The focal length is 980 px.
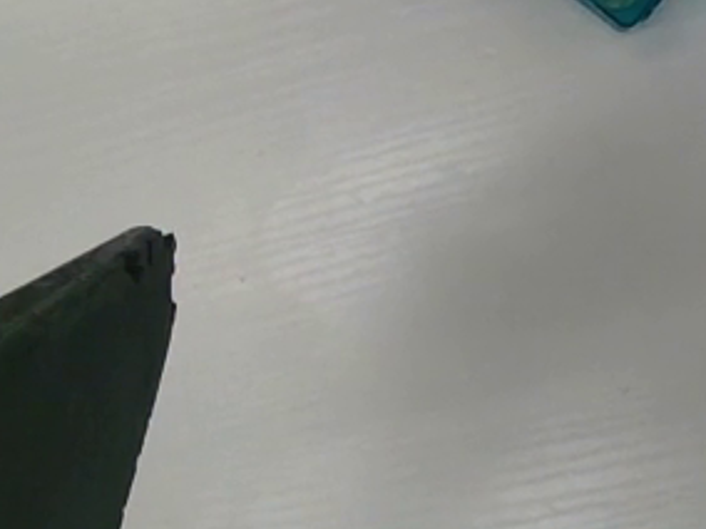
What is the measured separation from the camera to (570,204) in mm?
293

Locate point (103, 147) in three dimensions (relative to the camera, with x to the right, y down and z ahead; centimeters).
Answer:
(-7.9, -3.8, 32.0)

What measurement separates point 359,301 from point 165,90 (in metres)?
0.09

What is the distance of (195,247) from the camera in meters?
0.32

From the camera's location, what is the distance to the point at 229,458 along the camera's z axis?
0.32 metres

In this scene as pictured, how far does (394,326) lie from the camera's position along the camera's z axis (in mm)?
307

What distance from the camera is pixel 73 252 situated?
324 mm

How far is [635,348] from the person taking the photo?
29.3 centimetres

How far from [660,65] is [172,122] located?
0.15 m

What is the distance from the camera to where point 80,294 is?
124 mm

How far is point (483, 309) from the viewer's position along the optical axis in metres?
0.30

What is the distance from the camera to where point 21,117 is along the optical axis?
12.76 inches

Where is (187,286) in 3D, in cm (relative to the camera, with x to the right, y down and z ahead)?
(-5.1, 0.6, 31.8)

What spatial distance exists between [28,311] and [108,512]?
3.3 cm

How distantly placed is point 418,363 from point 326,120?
8.1 cm

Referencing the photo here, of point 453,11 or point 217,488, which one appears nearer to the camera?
point 453,11

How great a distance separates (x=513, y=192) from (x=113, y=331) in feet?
0.60

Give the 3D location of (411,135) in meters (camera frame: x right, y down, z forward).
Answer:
(0.018, -0.040, 0.300)

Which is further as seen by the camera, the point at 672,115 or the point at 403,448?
the point at 403,448

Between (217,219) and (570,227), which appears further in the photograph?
(217,219)
